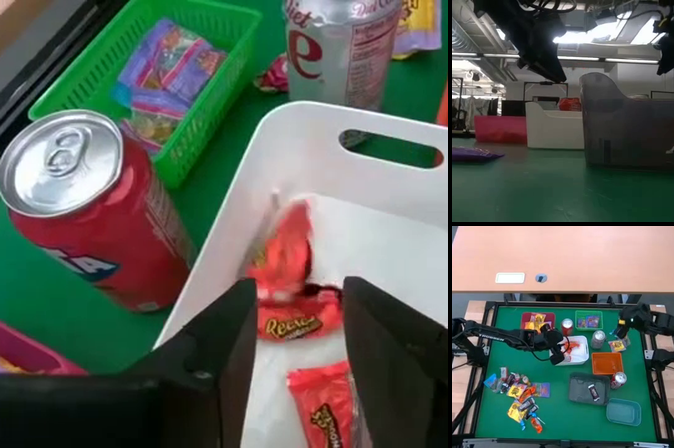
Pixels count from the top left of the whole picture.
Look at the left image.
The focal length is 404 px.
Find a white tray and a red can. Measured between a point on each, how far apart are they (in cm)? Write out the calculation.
White tray: pixel (394, 198), depth ≈ 25.4 cm
Red can: pixel (102, 204), depth ≈ 15.9 cm
Difference in the image plane ≈ 15.0 cm
Depth difference = 25.4 - 15.9 = 9.5 cm
Straight-line distance = √(difference in the image plane² + depth difference²) = √(15.0² + 9.5²) = 17.8 cm
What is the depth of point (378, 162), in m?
0.233
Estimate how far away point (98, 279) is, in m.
0.197
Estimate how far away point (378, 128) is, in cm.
21.3
